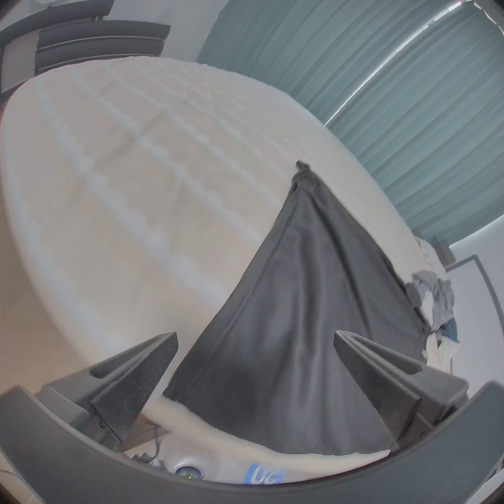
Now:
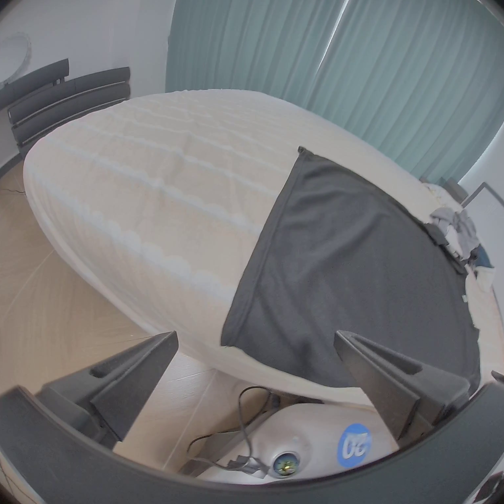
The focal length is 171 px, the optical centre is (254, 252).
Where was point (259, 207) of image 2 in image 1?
[193, 230]
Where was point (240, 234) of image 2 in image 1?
[144, 267]
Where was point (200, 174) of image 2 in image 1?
[142, 165]
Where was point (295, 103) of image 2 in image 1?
[319, 117]
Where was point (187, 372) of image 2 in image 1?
hidden
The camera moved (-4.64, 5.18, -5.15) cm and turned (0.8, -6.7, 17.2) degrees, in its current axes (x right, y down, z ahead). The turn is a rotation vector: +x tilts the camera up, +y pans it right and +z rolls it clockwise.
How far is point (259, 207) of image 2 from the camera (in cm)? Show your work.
Match in image 1: (193, 230)
Lens distortion: small
With the camera's turn undone = (193, 230) rotated by (-0.8, 6.7, -17.2) degrees = (211, 249)
Shift in x = 211 - 259 = -48 px
Pixels from centre = 211 - 254 = -43 px
Depth = (focal length × move right - pixels from centre × move ahead) / shift = (171 × (-4.64) - (-43) × (-5.15)) / (-48) = (-793.44 - 221.45) / (-48) = -1014.89 / (-48) = 21.1 cm
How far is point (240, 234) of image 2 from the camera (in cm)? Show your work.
Match in image 1: (144, 267)
Lens distortion: too large to triangulate
Depth ≈ 17.2 cm
